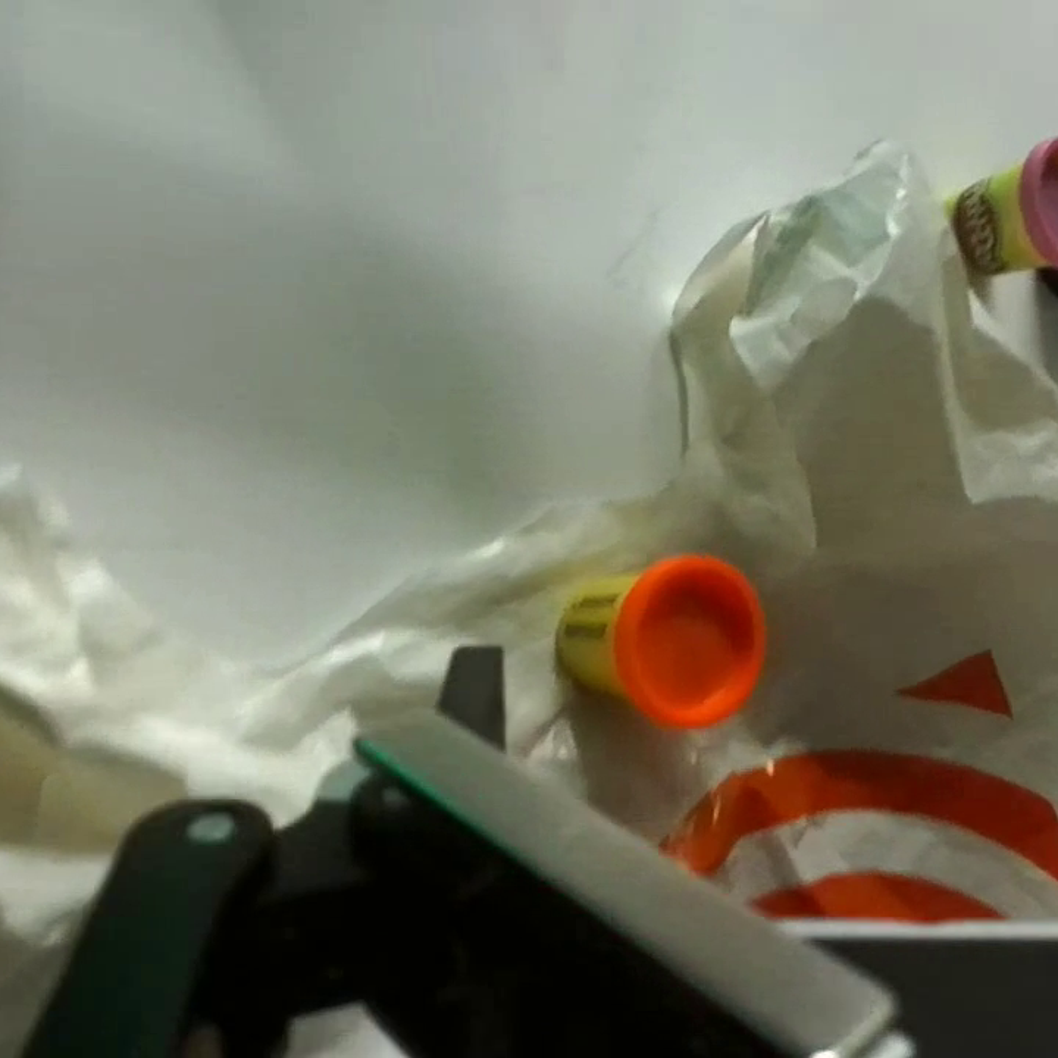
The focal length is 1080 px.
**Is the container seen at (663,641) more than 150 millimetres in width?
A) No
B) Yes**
A) No

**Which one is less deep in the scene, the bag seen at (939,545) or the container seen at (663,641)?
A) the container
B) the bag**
A) the container

